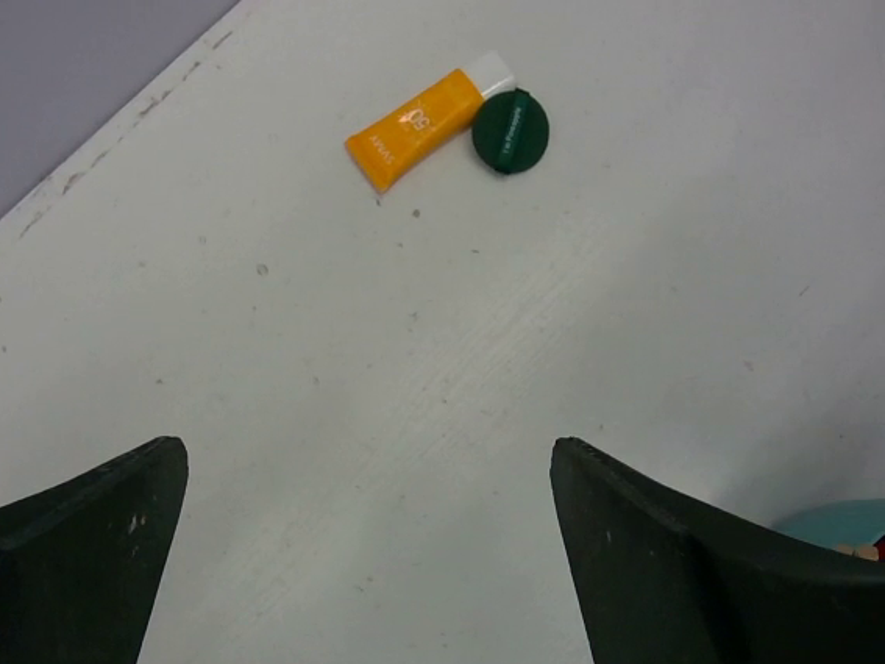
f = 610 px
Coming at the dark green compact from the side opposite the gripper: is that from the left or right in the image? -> right
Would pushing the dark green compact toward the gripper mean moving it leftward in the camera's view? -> yes
